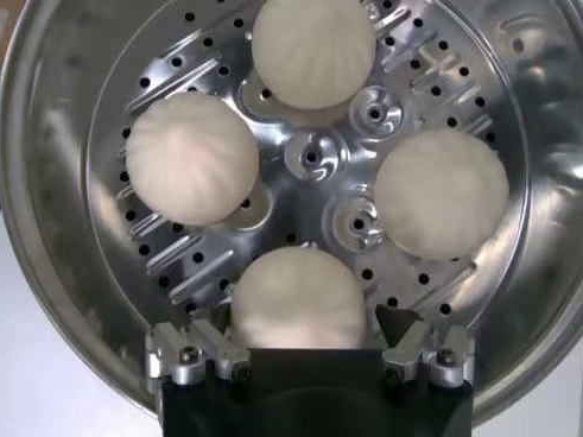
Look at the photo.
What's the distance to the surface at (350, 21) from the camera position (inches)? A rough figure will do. 8 inches.
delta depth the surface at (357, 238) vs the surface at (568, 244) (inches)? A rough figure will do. 2 inches.
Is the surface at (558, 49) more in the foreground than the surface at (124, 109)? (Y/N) Y.
